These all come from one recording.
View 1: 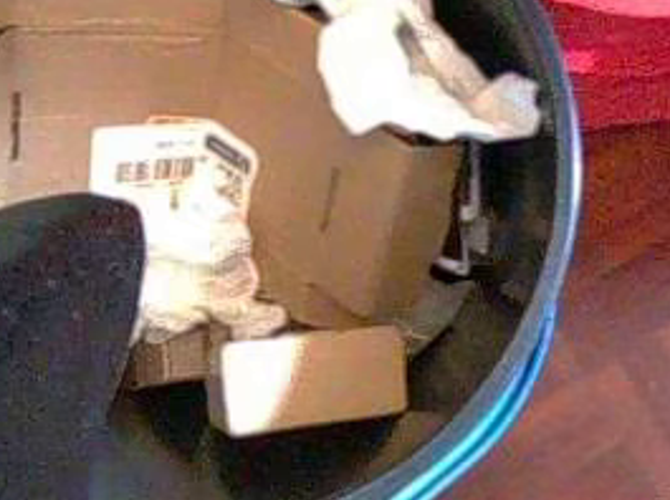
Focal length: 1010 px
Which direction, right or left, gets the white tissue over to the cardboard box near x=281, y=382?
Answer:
left
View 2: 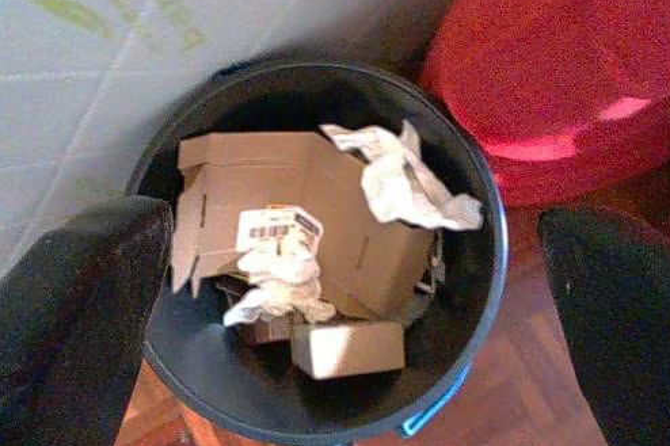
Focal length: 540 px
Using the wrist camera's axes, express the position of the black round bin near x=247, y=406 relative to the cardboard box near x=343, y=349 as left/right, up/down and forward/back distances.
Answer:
left by 7.6cm, then down by 3.3cm, then back by 4.0cm
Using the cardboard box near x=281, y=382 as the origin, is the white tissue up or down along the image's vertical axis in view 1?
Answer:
up
